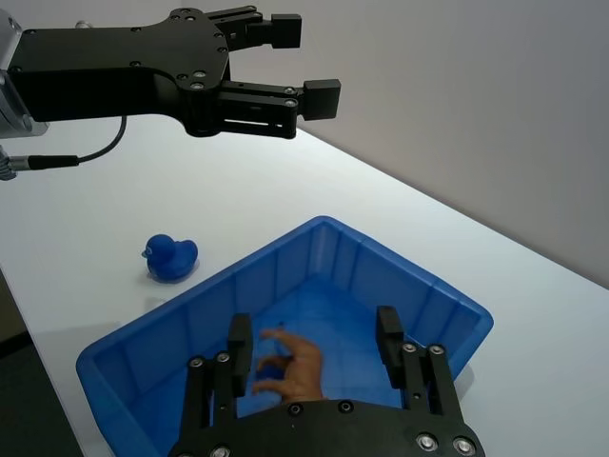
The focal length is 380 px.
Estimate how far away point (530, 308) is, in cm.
39.1
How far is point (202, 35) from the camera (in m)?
0.19
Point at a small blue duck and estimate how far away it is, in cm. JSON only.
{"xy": [169, 257], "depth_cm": 36.8}
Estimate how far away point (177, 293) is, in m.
0.37
